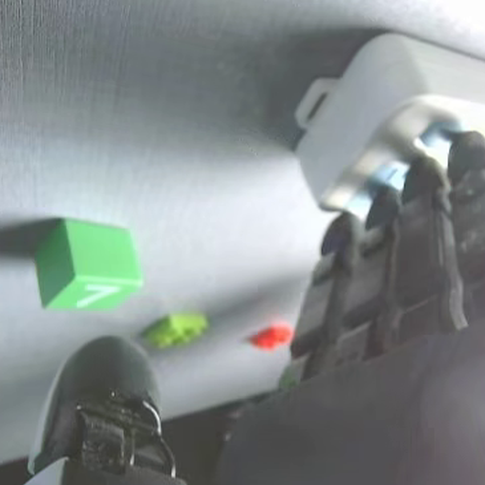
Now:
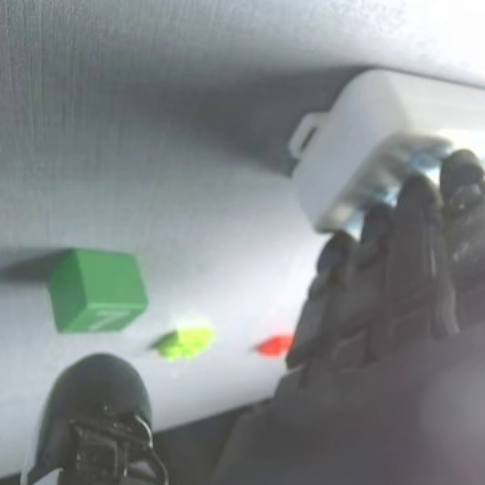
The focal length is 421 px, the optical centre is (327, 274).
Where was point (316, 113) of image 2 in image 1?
[327, 79]
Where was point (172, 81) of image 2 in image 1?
[176, 29]
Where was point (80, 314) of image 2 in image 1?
[68, 287]
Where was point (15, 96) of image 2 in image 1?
[2, 33]
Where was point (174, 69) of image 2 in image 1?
[179, 15]
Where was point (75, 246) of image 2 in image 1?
[64, 215]
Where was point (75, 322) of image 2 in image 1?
[62, 296]
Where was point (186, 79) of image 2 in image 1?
[191, 28]
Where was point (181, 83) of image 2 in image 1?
[186, 32]
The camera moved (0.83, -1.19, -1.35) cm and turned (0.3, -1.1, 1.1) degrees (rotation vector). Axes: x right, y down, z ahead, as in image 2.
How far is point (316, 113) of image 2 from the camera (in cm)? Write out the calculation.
In image 1: (327, 79)
Lens distortion: small
With the camera's turn undone = (327, 79) rotated by (-0.3, 1.1, -1.1) degrees = (331, 82)
Disparity in y = 82 − 113 = -31 px
Pixels from centre = 82 − 274 = -192 px
Depth = (focal length × move down − pixels from centre × move ahead) ÷ disparity = (421 × (-1.19) − (-192) × (-1.35)) ÷ (-31) = (-500.99 − 259.2) ÷ (-31) = -760.19 ÷ (-31) = 24.5 cm
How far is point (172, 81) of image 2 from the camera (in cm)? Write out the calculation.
In image 1: (176, 29)
Lens distortion: too large to triangulate
Depth ≈ 17.8 cm
